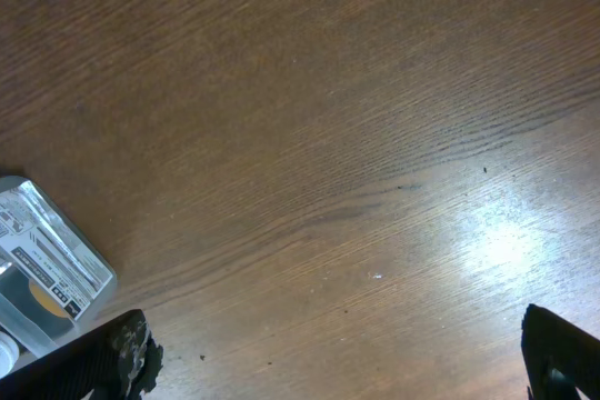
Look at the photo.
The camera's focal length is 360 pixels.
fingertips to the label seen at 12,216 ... 23.8 cm
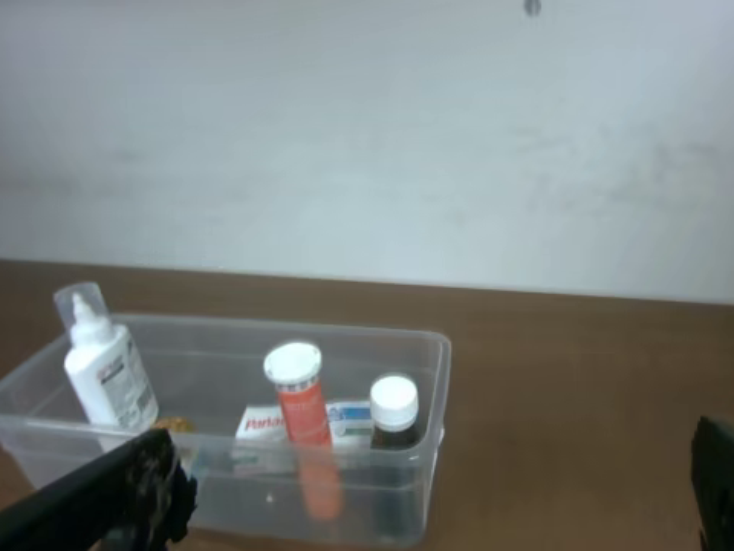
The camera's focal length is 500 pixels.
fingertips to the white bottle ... 38.2 cm
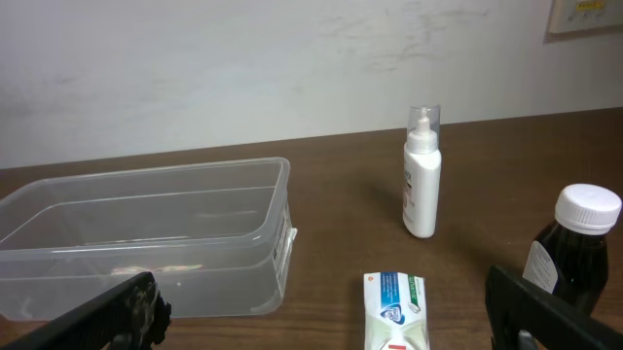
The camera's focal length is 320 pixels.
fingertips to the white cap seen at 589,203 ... 19.8 cm
